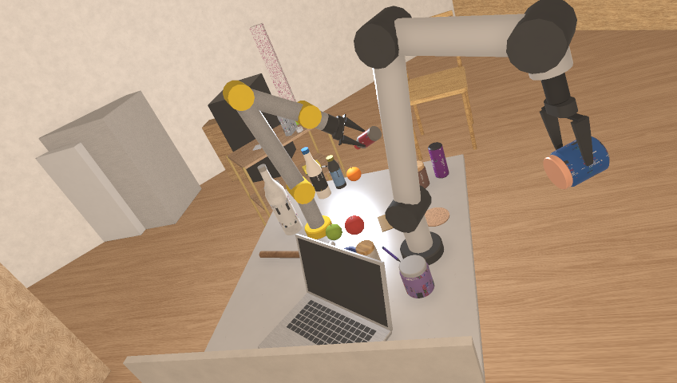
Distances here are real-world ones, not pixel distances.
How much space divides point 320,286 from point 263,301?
0.243 m

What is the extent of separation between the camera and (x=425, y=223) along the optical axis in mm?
1270

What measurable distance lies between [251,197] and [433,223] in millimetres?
1636

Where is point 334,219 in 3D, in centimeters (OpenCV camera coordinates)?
(-1.4, 10.6, 167.4)

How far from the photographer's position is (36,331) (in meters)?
2.092

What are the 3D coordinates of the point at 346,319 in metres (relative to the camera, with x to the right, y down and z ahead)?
(0.024, 0.361, 1.224)

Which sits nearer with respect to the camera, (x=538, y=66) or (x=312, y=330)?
(x=538, y=66)

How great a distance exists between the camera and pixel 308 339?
1212 millimetres

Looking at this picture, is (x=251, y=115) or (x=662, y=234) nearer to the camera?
(x=251, y=115)

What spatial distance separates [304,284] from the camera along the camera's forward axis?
1426 mm

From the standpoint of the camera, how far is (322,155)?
2960 mm

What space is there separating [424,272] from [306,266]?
0.358m

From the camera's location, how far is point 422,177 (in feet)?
5.247

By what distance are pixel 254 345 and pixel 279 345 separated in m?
0.097

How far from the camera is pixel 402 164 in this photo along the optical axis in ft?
3.698

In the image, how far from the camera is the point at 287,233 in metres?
1.688

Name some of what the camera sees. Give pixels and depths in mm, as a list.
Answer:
- coaster [437, 216]: 1469 mm
- bottle [369, 137]: 1526 mm
- laptop [335, 300]: 1272 mm
- jar [416, 276]: 1164 mm

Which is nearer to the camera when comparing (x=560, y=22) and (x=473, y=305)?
(x=560, y=22)
